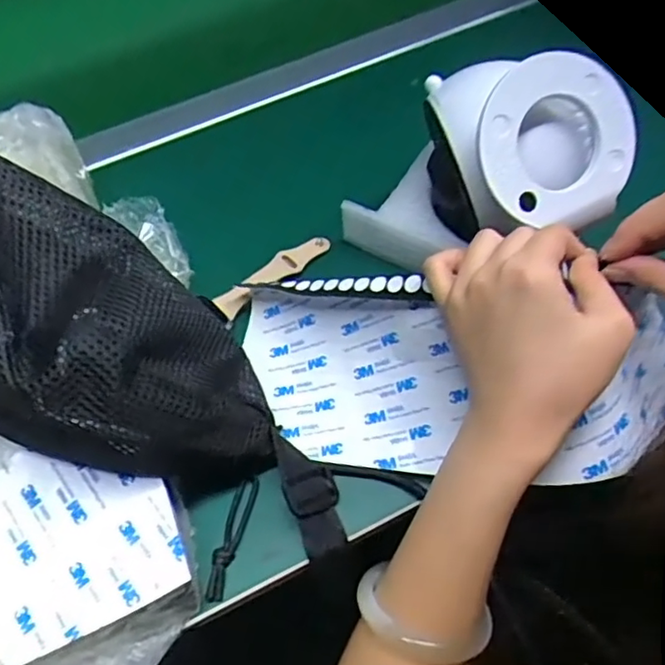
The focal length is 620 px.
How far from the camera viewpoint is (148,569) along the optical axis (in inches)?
11.24

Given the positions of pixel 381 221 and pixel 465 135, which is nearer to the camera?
pixel 465 135

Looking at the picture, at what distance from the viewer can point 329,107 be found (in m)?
0.579

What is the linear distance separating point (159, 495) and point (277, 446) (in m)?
0.066

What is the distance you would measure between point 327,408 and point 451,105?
0.184m

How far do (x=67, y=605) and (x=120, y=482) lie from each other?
59 mm

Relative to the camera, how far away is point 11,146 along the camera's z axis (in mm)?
403

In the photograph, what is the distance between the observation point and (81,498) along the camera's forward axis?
30.8 centimetres

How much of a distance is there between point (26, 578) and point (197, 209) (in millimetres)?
423

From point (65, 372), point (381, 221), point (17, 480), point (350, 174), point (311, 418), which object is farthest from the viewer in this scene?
point (350, 174)

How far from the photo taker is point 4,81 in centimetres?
103.2

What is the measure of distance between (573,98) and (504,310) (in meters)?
0.136

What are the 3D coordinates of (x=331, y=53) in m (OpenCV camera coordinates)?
(-0.001, -0.260, 0.577)

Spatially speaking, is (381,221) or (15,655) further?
(381,221)

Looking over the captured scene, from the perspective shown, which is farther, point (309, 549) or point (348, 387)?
point (348, 387)

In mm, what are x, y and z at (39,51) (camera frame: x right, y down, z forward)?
(-460, -442, 974)

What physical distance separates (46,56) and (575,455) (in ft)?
3.316

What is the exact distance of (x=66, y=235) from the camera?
0.300 meters

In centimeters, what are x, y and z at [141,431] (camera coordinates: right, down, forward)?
(-8.3, 4.3, 26.8)

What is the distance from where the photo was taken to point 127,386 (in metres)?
0.258

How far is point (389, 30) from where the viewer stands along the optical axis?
0.556 m

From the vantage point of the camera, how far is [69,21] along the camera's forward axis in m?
0.919

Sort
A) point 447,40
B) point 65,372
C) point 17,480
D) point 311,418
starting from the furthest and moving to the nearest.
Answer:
point 447,40 → point 311,418 → point 17,480 → point 65,372
